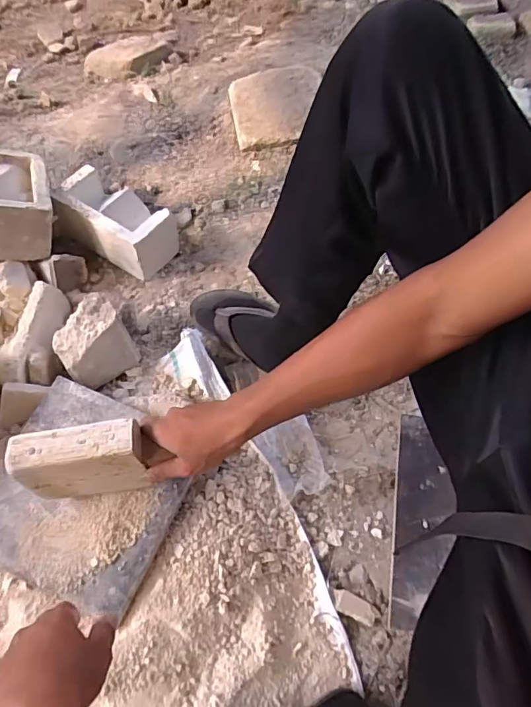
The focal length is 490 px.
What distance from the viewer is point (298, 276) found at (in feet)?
1.842

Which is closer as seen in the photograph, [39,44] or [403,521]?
[403,521]

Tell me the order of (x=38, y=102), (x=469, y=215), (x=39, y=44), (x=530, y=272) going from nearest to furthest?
(x=530, y=272), (x=469, y=215), (x=38, y=102), (x=39, y=44)

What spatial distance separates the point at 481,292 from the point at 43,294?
2.112 feet

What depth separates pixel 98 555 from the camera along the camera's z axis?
59.0cm

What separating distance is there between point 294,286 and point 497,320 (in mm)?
257

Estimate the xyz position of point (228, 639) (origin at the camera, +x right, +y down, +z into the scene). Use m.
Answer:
(-0.044, 0.345, 0.584)

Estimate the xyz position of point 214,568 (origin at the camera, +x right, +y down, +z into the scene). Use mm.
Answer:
(-64, 268, 604)

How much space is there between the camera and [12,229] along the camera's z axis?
76.3 centimetres

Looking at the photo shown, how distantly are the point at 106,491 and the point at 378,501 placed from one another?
375 mm

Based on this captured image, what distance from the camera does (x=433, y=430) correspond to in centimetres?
54.4

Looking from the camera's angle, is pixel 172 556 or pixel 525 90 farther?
pixel 525 90

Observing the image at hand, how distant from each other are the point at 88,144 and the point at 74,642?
95.1 cm

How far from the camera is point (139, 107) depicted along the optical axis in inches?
43.46

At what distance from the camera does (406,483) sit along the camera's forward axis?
0.579 m

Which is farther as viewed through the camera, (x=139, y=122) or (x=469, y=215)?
(x=139, y=122)

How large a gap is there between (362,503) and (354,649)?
0.595 feet

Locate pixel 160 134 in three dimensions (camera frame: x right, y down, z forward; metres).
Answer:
(-0.230, -0.479, 1.061)

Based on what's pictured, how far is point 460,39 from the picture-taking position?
1.228 ft

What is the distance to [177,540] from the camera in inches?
24.41

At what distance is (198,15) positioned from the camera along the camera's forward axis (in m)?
1.648

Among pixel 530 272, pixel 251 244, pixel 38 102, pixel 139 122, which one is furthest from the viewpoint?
pixel 38 102

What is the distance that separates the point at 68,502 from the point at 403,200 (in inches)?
21.08
